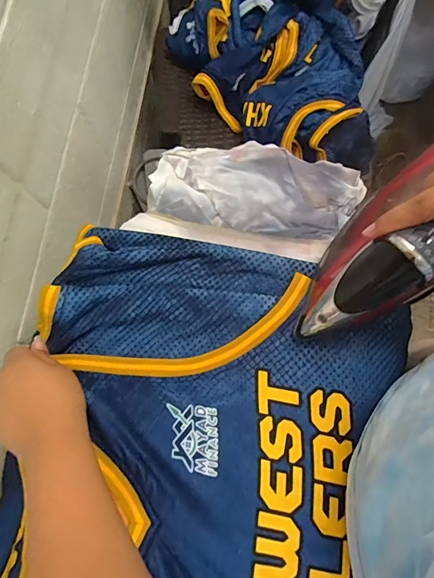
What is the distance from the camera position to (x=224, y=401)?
1.283 feet

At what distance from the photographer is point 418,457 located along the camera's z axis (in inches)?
9.92

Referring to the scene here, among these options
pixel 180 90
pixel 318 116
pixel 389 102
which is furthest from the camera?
pixel 389 102

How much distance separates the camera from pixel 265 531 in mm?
368

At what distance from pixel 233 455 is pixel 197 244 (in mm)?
222

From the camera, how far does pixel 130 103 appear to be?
3.035 ft

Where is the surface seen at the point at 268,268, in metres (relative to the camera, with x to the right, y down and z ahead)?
(0.056, -0.022, 0.421)

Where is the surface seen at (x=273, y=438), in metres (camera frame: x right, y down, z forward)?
(0.056, 0.148, 0.387)

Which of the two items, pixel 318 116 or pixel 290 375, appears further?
pixel 318 116

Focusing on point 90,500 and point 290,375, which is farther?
point 290,375

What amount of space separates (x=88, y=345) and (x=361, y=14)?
934 millimetres

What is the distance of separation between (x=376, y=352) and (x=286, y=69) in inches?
25.45

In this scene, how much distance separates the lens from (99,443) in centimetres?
38.4

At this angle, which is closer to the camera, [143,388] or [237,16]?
[143,388]

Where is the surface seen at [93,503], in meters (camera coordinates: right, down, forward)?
(-0.087, 0.152, 0.276)

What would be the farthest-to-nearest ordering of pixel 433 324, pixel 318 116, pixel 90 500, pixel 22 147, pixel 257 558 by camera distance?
pixel 433 324
pixel 318 116
pixel 22 147
pixel 257 558
pixel 90 500

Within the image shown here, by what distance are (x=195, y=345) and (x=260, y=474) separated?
5.56 inches

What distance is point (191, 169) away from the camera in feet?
1.704

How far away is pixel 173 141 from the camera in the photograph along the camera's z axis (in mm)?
826

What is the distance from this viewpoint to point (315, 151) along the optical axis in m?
0.768

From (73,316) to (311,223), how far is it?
0.315m

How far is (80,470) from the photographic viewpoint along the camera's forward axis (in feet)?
0.963

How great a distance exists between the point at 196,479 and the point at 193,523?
0.126ft
